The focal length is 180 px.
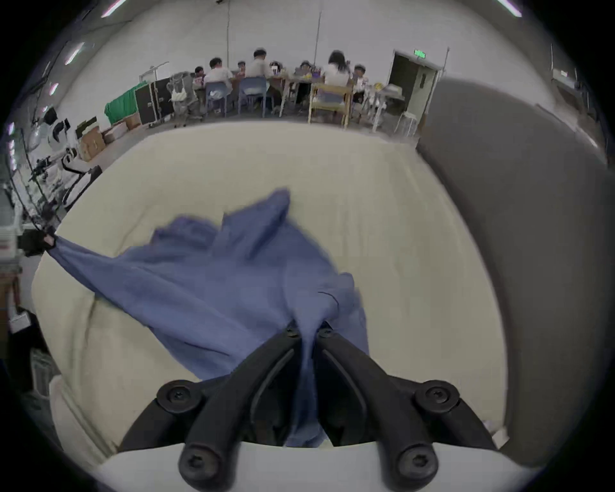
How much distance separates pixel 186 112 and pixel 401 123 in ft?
15.68

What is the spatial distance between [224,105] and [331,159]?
11.678 ft

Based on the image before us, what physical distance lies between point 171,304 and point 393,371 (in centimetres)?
35.7

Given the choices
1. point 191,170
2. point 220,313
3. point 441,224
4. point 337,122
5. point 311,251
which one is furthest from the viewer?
point 337,122

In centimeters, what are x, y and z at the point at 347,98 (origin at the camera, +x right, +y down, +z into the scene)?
(55.1, -203.9, 193.7)

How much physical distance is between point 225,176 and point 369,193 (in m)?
0.43

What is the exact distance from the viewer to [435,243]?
0.38m

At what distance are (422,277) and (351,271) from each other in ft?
0.51

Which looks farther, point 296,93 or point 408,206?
point 296,93

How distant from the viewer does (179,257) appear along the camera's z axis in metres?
0.29

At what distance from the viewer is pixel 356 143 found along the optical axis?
2.409ft

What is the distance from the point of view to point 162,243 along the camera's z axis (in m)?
0.31

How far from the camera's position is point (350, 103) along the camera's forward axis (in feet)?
6.76

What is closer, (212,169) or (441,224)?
(441,224)

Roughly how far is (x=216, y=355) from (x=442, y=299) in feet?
1.31

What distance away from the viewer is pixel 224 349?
17.4 cm

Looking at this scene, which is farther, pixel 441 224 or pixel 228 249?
pixel 441 224

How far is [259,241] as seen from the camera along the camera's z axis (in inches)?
12.90

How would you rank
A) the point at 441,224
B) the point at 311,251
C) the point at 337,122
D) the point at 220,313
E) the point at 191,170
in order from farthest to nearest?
the point at 337,122 → the point at 191,170 → the point at 441,224 → the point at 311,251 → the point at 220,313

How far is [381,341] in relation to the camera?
24.8 cm

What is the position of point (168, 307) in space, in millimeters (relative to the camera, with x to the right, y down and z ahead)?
(-214, 93, 217)

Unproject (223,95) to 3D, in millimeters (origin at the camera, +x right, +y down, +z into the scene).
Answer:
(-1471, -2648, 2244)

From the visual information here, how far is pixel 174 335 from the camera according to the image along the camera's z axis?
209 mm
